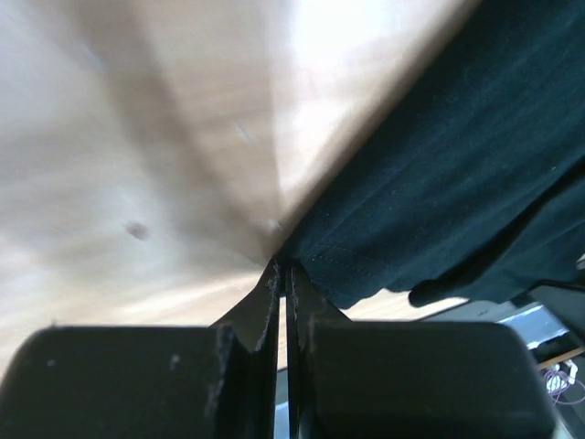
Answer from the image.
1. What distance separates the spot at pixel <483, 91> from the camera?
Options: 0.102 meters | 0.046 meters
0.102 meters
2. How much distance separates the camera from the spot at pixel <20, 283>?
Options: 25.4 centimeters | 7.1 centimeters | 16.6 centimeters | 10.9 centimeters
10.9 centimeters
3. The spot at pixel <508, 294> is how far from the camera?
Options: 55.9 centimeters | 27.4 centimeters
27.4 centimeters
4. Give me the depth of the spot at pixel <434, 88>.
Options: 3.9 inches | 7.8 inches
3.9 inches
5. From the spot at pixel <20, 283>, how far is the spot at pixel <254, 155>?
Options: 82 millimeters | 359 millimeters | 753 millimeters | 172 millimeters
82 millimeters
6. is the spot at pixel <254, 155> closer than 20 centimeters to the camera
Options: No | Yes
Yes
